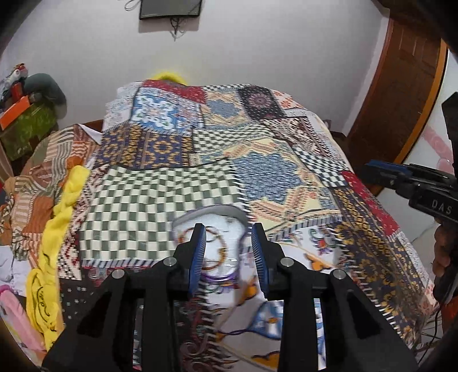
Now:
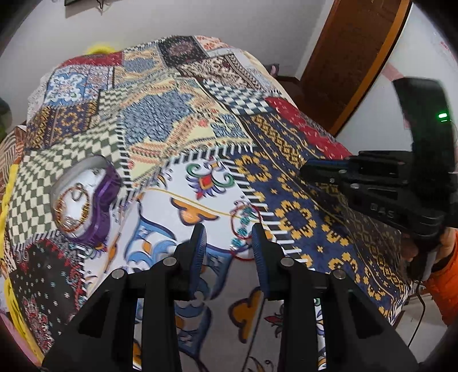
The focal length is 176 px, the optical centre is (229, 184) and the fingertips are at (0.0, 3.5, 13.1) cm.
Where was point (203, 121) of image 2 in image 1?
[312, 193]
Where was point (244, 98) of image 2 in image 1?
[327, 170]
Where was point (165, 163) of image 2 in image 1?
[292, 225]
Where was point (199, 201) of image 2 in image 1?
[320, 256]
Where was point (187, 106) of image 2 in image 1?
[296, 176]
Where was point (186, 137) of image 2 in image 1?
[302, 206]
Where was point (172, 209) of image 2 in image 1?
[305, 261]
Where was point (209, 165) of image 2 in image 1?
[321, 231]
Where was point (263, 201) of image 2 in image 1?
[353, 258]
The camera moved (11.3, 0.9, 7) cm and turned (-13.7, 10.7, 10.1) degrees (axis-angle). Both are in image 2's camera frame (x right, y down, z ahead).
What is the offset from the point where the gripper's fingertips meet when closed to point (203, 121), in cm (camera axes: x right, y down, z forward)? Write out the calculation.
Match in image 1: (312, 193)
Lens distortion: too large to triangulate
Depth ≈ 21.0 cm
Right of the camera ≈ -3.2 cm
Down from the camera ≈ -7.9 cm
From the fingertips = (right, down, depth) - fingertips = (-3.2, -7.9, 21.0) - (0.0, 3.5, 13.1) = (-3.2, -11.4, 7.9) cm
Would the fingertips close on that exact spot? no
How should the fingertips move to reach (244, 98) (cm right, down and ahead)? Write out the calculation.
Match in image 1: (327, 170)
Lens distortion: too large to triangulate
Depth ≈ 30.2 cm
Right of the camera ≈ 2.9 cm
Down from the camera ≈ -16.2 cm
From the fingertips = (right, down, depth) - fingertips = (2.9, -16.2, 30.2) - (0.0, 3.5, 13.1) = (2.9, -19.7, 17.1) cm
Would the fingertips close on that exact spot? no
